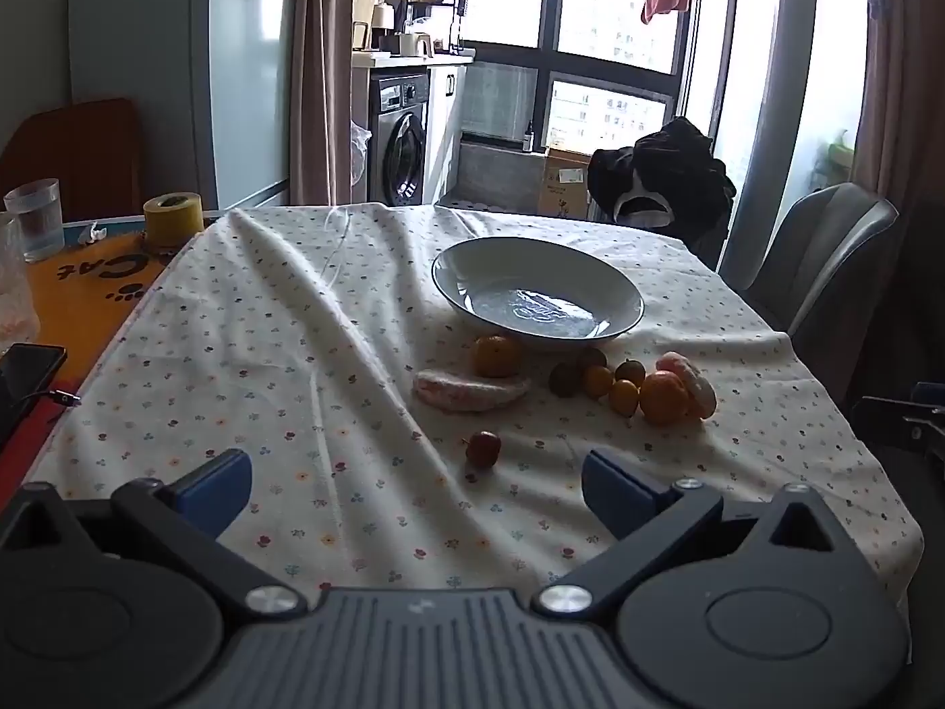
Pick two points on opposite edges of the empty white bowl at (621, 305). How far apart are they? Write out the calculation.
True size ≈ 20.3 cm
Edge pixels: (437, 254), (634, 326)
Size in the image = √((634 − 437)² + (326 − 254)²) = 210 px
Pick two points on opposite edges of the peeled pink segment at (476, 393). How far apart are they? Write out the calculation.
True size ≈ 7.8 cm
Edge pixels: (413, 387), (519, 398)
Size in the image = √((519 − 413)² + (398 − 387)²) = 107 px
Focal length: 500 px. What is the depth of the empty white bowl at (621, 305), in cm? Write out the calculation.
Distance from the camera = focal length × true size / size in the image = 500 × 20.3 / 210 = 48.3 cm
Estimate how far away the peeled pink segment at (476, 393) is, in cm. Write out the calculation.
Distance from the camera = focal length × true size / size in the image = 500 × 7.8 / 107 = 36.4 cm
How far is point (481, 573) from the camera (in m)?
0.247
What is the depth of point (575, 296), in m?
0.502
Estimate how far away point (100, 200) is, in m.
0.949
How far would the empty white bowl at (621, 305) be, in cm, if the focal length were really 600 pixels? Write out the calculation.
Distance from the camera = focal length × true size / size in the image = 600 × 20.3 / 210 = 58.0 cm
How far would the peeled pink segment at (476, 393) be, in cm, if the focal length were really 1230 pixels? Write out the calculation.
Distance from the camera = focal length × true size / size in the image = 1230 × 7.8 / 107 = 89.7 cm
